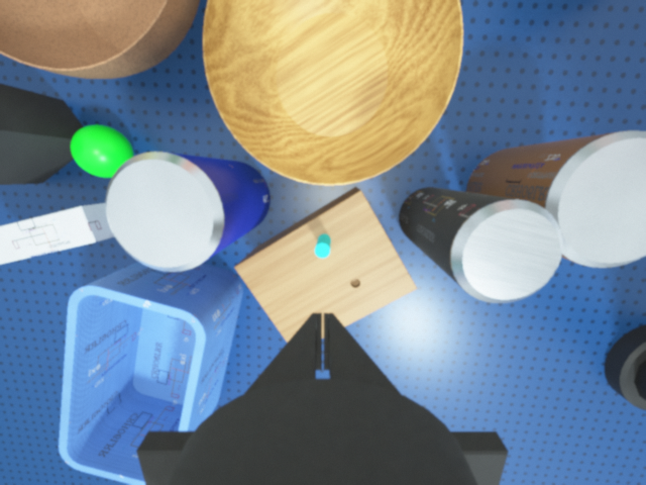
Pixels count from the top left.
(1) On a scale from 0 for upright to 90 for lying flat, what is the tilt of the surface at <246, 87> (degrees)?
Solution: 44°.
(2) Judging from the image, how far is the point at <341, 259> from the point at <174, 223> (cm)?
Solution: 11.6 centimeters.
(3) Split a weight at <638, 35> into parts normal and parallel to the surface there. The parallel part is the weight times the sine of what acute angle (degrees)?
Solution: 0°.
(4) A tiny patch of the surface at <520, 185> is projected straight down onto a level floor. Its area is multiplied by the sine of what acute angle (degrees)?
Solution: 0°.
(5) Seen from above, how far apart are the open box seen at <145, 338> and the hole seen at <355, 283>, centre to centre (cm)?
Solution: 19.9 centimeters.
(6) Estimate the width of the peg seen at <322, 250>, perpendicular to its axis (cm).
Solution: 1.0 centimeters.
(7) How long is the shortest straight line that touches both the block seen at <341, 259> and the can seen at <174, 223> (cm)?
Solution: 1.6 centimeters.
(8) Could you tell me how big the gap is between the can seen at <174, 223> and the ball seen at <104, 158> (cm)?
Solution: 5.9 centimeters.
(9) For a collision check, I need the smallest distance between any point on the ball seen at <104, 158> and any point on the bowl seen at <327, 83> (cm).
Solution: 10.1 centimeters.
